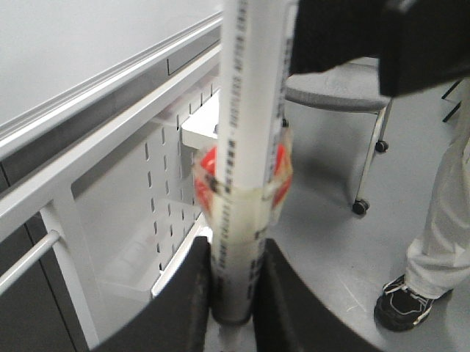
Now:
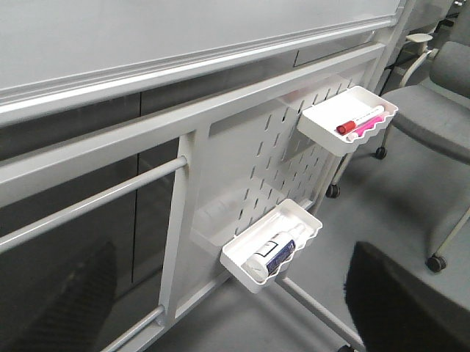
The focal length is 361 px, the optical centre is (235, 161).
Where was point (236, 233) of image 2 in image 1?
[162, 268]
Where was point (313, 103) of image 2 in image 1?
[190, 113]
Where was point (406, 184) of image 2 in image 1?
[313, 145]
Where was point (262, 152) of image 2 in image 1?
[154, 181]
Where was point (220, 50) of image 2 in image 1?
[45, 106]
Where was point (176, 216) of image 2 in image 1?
[76, 291]
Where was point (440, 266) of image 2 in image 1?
[364, 208]
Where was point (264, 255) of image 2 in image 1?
hidden
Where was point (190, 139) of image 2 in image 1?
[53, 209]
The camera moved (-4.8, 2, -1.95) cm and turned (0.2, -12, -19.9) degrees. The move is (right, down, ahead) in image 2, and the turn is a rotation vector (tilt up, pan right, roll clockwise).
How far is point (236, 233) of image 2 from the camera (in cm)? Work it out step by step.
Match in image 1: (162, 268)
Lens distortion: small
Corrected for the turn = (162, 268) rotated by (-0.2, 12, 19.9) degrees = (206, 249)
Parallax in x = 206 − 236 = -30 px
Pixels from centre = 206 − 235 = -29 px
Depth = (focal length × move right − pixels from centre × move ahead) / parallax = (361 × (-4.8) − (-29) × (-1.95)) / (-30) = (-1732.8 − 56.55) / (-30) = -1789.35 / (-30) = 59.6 cm
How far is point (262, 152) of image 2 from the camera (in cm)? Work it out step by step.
Match in image 1: (154, 181)
Lens distortion: small
Corrected for the turn = (154, 181) rotated by (-0.2, 12, 19.9) degrees = (227, 167)
Parallax in x = 227 − 262 = -35 px
Pixels from centre = 227 − 235 = -8 px
Depth = (focal length × move right − pixels from centre × move ahead) / parallax = (361 × (-4.8) − (-8) × (-1.95)) / (-35) = (-1732.8 − 15.6) / (-35) = -1748.4 / (-35) = 50.0 cm
